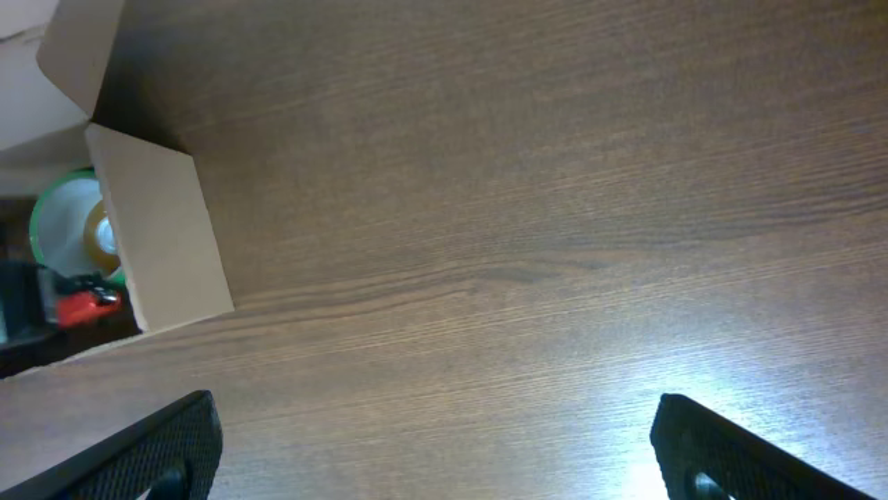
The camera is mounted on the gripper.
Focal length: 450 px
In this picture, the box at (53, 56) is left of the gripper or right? left
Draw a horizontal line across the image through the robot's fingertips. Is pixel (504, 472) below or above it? below
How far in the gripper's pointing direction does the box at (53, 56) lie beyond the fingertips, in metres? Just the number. 0.222
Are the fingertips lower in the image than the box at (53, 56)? yes
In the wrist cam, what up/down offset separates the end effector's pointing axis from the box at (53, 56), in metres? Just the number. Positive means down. -0.065
